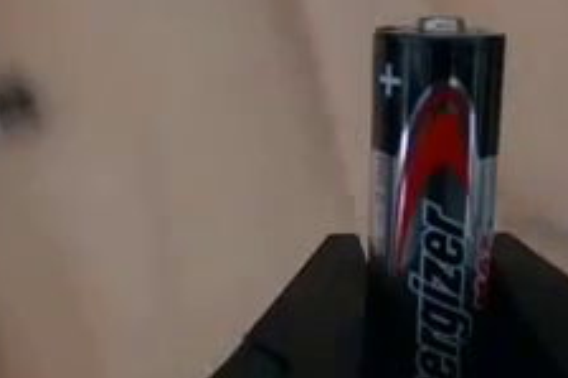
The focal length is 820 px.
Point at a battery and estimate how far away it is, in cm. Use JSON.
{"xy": [439, 59], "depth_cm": 8.3}
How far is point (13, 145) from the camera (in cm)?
29.5
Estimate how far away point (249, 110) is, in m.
0.303
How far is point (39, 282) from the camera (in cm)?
28.4
